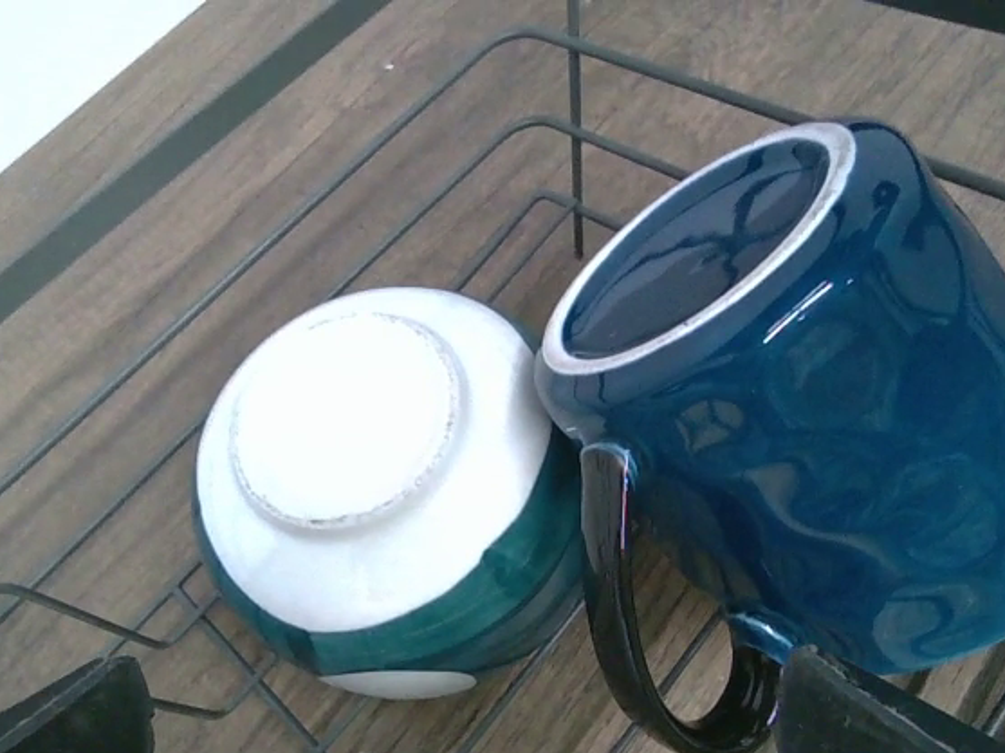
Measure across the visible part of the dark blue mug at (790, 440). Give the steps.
True span ≈ 11.0 cm
Edges: (676, 186), (895, 672)
Span in pixels = √((895 − 676)² + (672 − 186)²) = 533 px
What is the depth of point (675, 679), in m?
0.197
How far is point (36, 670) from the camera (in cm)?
24.3
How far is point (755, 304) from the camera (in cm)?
11.0
